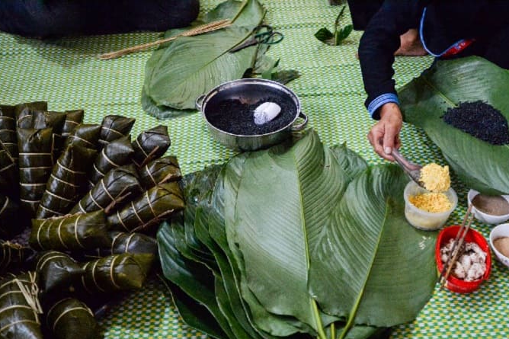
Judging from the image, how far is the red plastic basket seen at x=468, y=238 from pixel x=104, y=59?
117.8cm.
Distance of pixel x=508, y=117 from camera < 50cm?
No.
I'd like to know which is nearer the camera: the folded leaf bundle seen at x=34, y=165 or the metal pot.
The folded leaf bundle.
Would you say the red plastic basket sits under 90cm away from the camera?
No.
